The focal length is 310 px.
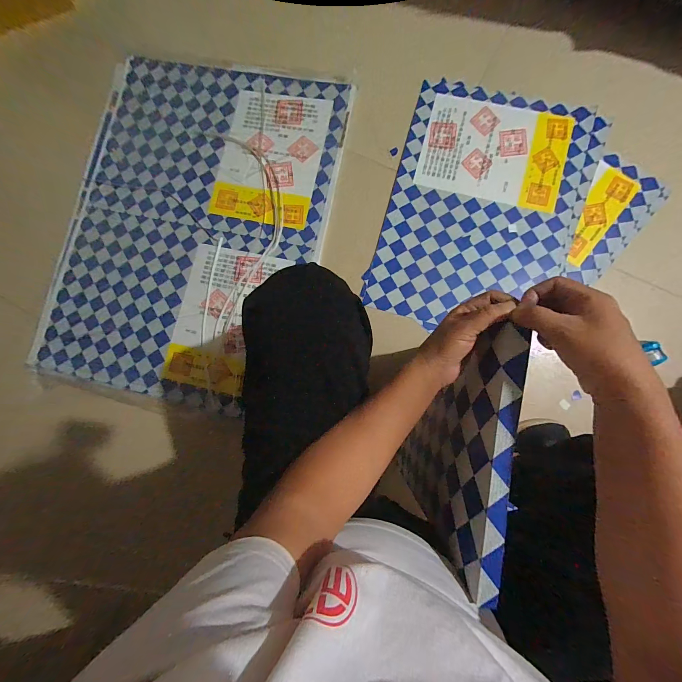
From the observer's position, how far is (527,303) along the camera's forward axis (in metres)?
0.32

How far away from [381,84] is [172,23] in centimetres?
103.3

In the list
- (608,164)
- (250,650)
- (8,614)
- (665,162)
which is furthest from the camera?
(665,162)

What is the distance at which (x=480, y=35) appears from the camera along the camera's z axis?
811 millimetres

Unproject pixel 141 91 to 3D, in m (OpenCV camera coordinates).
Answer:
(-0.572, -0.716, 0.875)

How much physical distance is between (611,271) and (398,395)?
0.75 metres

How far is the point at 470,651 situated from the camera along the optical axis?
0.654 feet

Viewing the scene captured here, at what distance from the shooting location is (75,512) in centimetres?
67.3

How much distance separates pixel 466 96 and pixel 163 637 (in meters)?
1.14

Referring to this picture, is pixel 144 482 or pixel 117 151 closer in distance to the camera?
pixel 144 482

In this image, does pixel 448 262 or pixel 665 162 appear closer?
pixel 448 262

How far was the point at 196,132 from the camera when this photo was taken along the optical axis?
0.85 metres

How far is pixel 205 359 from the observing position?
0.78 meters

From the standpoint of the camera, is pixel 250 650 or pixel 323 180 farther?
pixel 323 180

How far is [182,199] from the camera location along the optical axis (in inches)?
32.81

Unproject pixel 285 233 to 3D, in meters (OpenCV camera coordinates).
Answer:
(-0.143, -0.276, 0.785)

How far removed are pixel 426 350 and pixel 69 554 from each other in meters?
0.90

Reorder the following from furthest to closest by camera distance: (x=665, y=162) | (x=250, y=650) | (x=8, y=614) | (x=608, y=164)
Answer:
1. (x=665, y=162)
2. (x=608, y=164)
3. (x=8, y=614)
4. (x=250, y=650)

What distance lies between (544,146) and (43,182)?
4.689 ft

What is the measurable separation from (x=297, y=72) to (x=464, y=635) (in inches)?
44.30

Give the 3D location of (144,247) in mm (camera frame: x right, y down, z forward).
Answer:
(-527, -249, 818)

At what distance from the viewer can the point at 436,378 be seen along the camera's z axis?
1.169ft

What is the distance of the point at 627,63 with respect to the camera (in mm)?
816
